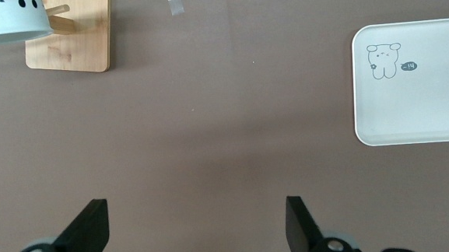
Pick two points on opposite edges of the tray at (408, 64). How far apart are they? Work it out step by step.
Real span ≈ 21.9 cm
Edges: (407, 22), (412, 143)
Apparent span = √((412 − 407)² + (143 − 22)²) = 121 px
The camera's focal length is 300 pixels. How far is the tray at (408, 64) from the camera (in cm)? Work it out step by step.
Depth = focal length × real span / apparent span = 300 × 21.9 / 121 = 54.3 cm
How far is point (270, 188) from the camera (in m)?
0.579
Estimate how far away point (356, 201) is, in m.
0.572
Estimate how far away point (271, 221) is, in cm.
58.6
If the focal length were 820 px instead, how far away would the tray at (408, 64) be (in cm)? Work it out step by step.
Depth = focal length × real span / apparent span = 820 × 21.9 / 121 = 148.4 cm
